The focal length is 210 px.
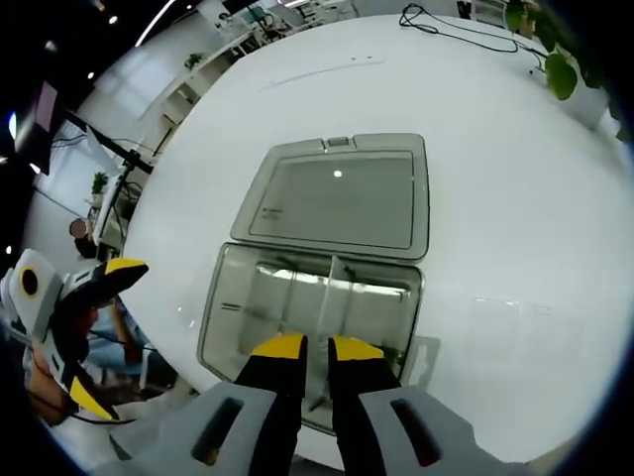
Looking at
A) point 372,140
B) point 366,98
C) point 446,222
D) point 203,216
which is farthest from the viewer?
point 203,216

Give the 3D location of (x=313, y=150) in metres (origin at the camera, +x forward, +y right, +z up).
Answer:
(0.197, -0.004, 0.093)

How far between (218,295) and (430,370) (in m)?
0.18

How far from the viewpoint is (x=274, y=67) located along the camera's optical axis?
1.389ft

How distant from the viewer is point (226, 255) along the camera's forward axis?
17.1 centimetres

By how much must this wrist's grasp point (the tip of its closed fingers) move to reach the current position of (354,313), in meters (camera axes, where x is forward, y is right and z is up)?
(0.030, 0.024, 0.006)

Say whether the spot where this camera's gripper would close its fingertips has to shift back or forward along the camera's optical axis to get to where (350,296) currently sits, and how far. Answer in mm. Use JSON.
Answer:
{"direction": "forward", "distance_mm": 36}

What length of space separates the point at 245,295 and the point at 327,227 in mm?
109

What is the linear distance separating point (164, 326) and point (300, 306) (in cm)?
25.1

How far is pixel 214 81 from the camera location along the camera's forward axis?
244.8 centimetres

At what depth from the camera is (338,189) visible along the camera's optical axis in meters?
0.17

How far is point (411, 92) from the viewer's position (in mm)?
210

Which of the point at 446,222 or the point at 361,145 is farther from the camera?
the point at 361,145

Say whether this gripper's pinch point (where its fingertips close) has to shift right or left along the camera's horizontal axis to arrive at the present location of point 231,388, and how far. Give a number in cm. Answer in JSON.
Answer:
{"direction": "left", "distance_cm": 3.3}

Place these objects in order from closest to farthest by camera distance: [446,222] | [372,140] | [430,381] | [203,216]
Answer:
[430,381] < [446,222] < [372,140] < [203,216]

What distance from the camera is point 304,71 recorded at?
339mm

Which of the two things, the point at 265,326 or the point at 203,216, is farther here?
the point at 203,216

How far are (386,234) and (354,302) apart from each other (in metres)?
0.06

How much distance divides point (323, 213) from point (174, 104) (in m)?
4.84

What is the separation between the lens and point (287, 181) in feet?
0.65

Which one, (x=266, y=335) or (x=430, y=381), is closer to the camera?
(x=430, y=381)

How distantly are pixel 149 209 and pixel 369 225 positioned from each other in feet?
1.84

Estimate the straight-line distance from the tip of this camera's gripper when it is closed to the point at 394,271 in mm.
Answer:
63

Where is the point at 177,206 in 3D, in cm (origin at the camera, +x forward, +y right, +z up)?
(33.4, -26.8, 6.9)

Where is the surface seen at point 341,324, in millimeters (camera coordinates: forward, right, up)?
(156, 19, -65)

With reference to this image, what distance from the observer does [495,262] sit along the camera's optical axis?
0.399 ft

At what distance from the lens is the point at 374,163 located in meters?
0.17
